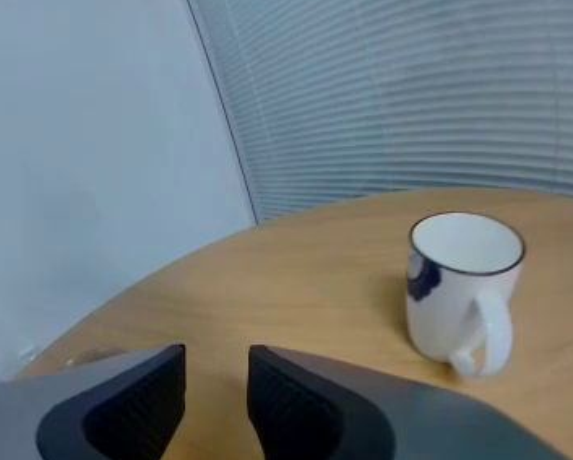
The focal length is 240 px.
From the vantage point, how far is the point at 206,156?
2.871 feet

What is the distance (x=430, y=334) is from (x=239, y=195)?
88.9 cm

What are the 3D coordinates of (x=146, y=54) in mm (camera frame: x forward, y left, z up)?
(668, 469, 642)

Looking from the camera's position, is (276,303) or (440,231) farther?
(276,303)

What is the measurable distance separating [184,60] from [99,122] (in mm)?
391

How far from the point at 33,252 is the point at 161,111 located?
69.4 cm

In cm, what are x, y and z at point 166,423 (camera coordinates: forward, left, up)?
(7.6, 4.4, -7.9)

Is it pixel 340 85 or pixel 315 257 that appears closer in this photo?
pixel 315 257

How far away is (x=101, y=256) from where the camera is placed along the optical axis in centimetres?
71.3

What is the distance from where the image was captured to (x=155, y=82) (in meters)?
0.710

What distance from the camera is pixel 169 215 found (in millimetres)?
837

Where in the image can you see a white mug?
(461, 288)

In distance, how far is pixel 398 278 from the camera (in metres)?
0.262

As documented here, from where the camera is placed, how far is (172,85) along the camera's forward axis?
0.747m

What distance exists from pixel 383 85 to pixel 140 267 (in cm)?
95.3

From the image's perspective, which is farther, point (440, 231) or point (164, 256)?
point (164, 256)

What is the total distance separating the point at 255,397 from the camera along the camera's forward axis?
0.094 m

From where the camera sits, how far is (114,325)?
274mm
